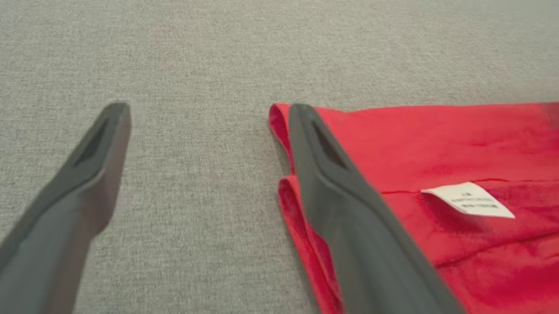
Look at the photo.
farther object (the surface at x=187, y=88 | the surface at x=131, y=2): surface at x=131, y=2
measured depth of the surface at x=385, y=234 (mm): 77
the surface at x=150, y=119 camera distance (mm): 224
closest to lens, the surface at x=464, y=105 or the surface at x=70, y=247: surface at x=70, y=247
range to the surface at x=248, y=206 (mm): 203
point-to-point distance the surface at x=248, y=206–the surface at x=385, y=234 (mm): 131
